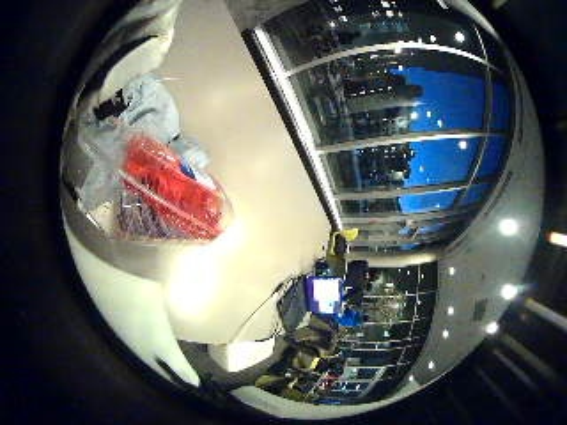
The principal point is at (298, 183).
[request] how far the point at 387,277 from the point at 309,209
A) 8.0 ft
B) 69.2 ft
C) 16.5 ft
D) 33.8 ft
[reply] C
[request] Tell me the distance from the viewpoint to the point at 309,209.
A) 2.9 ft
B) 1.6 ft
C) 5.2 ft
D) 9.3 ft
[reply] A
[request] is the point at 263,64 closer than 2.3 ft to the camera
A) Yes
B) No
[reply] B
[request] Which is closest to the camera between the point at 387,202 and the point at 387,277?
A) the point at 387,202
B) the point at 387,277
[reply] A
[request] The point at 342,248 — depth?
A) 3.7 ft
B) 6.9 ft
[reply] B
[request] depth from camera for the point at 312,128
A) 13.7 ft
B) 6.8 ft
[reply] B
